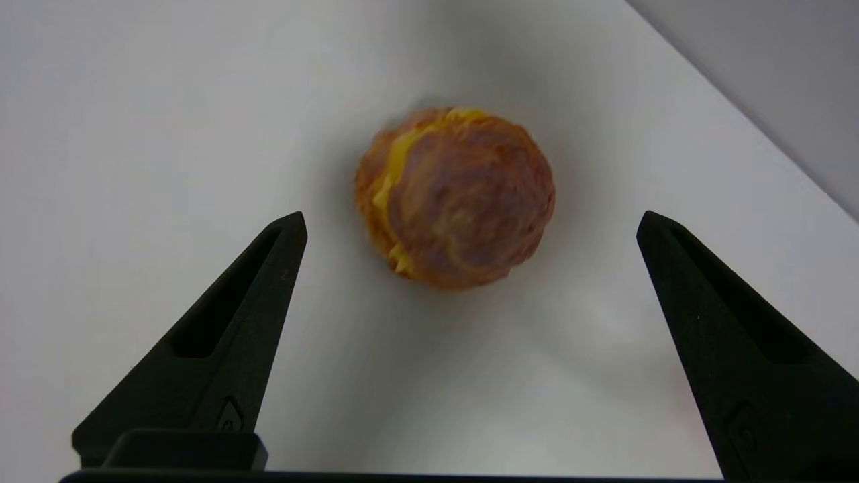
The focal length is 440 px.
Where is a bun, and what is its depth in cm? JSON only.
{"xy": [456, 198], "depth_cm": 14.5}
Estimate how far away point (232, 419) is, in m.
0.075
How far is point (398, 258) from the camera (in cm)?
15.9
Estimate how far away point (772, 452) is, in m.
0.067
